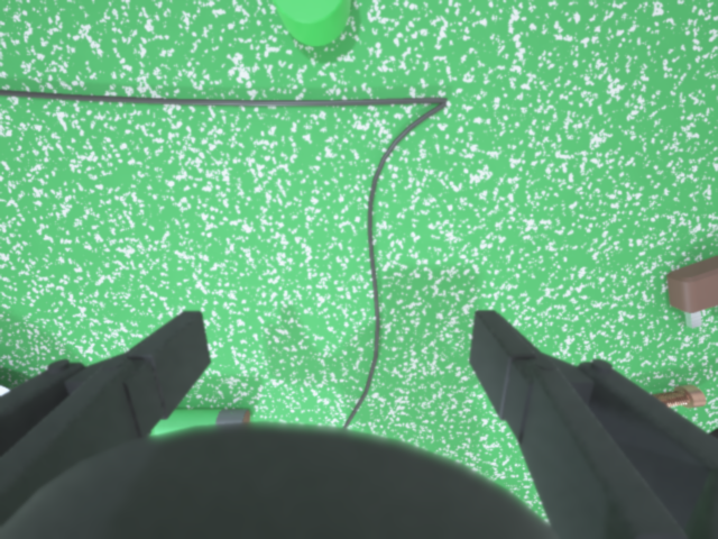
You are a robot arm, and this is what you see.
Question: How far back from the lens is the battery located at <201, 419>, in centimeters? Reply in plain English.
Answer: The battery located at <201, 419> appears at a camera distance of 23.4 cm.

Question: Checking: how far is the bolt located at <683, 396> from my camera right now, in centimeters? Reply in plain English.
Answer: The bolt located at <683, 396> appears at a camera distance of 23.3 cm.

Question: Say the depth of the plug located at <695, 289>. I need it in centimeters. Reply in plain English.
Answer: The estimated depth of the plug located at <695, 289> from the camera is 20.0 cm.

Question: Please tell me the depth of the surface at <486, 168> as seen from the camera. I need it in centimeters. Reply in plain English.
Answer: The surface at <486, 168> appears at a camera distance of 19.5 cm.

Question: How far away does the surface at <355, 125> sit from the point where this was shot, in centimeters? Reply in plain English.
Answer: The surface at <355, 125> appears at a camera distance of 18.7 cm.

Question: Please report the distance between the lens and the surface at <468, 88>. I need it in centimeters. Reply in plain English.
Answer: Seen from the camera, the surface at <468, 88> lies at a depth of 18.2 cm.

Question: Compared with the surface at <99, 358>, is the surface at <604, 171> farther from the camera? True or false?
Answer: false

